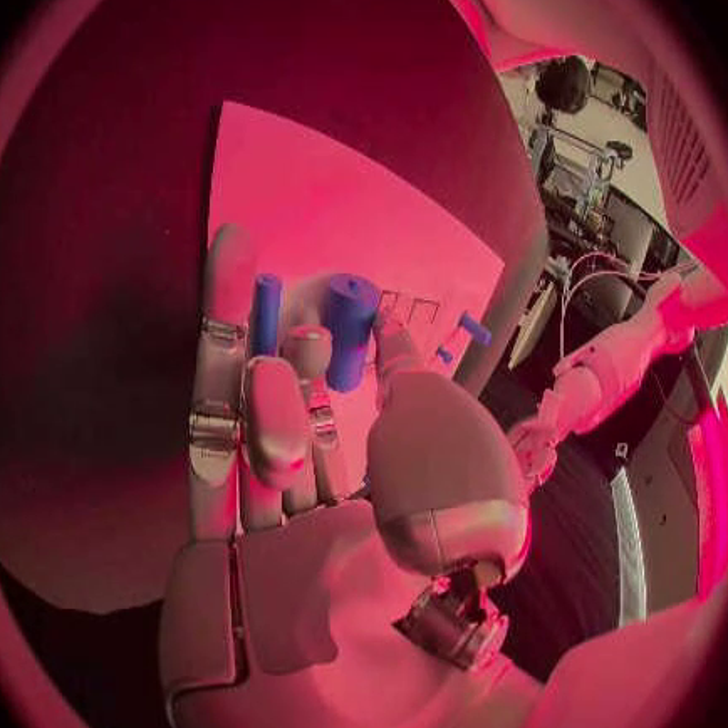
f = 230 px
[INFO] camera depth of the surface at (x=338, y=272) (m): 0.143
[INFO] camera depth of the surface at (x=428, y=244) (m): 0.184
[INFO] camera depth of the surface at (x=408, y=197) (m): 0.147
[INFO] camera depth of the surface at (x=453, y=349) (m): 0.330
